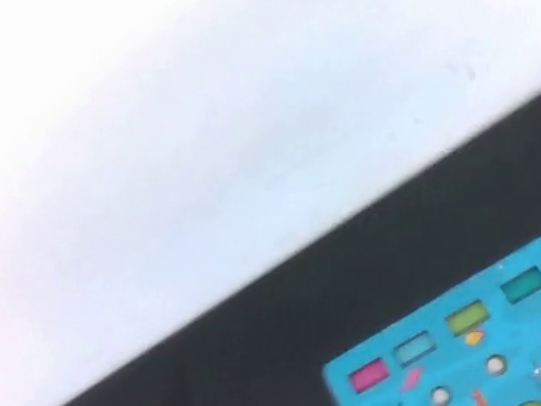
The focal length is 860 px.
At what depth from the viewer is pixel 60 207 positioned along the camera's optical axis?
0.51 metres

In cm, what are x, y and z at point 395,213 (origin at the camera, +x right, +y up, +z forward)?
(8.5, -0.7, 58.6)

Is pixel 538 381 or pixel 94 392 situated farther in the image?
pixel 94 392

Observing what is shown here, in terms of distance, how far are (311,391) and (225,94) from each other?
0.668 ft

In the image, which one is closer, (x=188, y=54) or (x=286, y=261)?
(x=188, y=54)

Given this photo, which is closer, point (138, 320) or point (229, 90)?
point (229, 90)

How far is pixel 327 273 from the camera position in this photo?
0.59 meters

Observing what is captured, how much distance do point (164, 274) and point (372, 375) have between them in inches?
6.09

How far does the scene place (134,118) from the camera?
1.600 feet

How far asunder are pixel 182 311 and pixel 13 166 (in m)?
0.19

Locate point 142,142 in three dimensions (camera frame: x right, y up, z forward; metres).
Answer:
(-0.074, 0.035, 0.502)

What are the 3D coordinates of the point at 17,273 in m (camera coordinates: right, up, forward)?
(-0.155, -0.043, 0.538)

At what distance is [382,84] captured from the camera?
539 millimetres

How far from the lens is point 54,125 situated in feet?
1.55

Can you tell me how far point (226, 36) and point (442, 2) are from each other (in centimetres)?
13.5

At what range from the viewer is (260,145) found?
537 millimetres

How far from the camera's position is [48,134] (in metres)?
0.47

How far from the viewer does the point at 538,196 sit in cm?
55.1

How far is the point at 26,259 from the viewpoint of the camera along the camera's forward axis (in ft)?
1.75

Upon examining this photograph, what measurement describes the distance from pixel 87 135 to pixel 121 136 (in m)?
0.02
